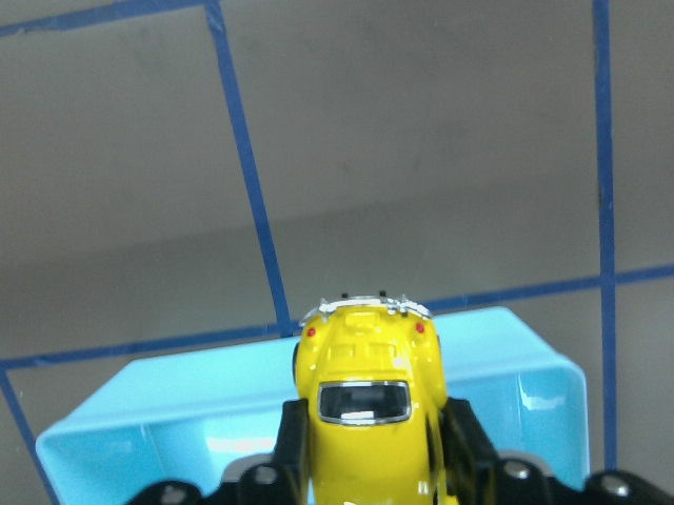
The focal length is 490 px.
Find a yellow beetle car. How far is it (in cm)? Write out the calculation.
Position in the image: (365, 360)
Edge pixels: (309, 405), (447, 397)
Size in pixels = sqrt((447 - 309)^2 + (405 - 397)^2) = 138 px
Real size ≈ 4.2 cm
Depth = focal length * real size / size in pixels = 490 * 4.2 / 138 = 14.9 cm
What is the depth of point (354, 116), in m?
0.326
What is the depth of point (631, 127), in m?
0.333
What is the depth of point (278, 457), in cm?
12.1
